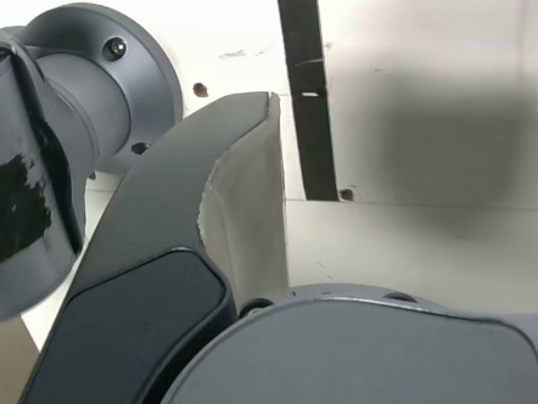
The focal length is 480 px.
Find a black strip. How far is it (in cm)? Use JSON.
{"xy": [306, 69], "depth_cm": 24.8}
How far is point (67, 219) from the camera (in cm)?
21.4
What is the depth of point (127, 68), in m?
0.25
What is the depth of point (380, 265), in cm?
29.7
